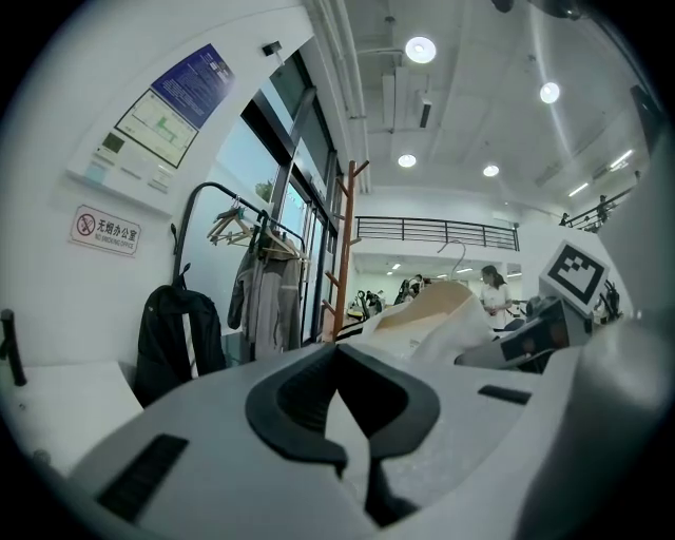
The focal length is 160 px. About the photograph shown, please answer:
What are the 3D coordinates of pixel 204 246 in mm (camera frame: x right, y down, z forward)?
(-847, -133, 842)

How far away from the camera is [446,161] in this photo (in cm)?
386.5

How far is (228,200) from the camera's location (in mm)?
1008

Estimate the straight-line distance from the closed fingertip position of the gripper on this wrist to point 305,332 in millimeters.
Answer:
2792

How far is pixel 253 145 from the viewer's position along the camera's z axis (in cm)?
116.9

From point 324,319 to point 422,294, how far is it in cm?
301.9

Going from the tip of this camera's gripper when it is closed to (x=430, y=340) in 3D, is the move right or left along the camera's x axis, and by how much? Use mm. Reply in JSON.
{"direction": "right", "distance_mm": 104}

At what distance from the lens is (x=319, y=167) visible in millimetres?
3020

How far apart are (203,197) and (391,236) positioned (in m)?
4.912

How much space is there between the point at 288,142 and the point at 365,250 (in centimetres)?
385.4

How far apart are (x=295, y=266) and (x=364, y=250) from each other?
412.2 cm

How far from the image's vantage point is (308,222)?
2.360 meters

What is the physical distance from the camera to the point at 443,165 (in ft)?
13.261

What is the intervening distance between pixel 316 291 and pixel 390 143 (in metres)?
4.373

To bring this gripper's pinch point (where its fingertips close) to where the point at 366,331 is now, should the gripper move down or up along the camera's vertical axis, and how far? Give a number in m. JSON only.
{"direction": "down", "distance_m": 0.071}

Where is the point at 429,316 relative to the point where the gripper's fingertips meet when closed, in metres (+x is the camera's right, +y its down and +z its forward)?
(0.135, 0.023, 0.107)

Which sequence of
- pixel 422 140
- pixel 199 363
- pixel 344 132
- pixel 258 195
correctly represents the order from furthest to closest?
1. pixel 422 140
2. pixel 344 132
3. pixel 258 195
4. pixel 199 363

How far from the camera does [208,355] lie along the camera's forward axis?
0.393m

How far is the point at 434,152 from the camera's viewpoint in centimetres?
353.6

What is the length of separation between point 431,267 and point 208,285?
19.247ft

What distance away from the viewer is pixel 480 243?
14.569 ft

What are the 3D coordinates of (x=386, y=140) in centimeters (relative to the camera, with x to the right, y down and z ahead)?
(136.1, -343.3, 354.3)

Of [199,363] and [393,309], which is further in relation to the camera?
[199,363]

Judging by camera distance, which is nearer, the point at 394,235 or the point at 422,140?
the point at 422,140

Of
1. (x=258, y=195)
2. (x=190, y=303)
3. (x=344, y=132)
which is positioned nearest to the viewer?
(x=190, y=303)

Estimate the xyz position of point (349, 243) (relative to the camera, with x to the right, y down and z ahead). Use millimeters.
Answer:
(52, -95, 620)
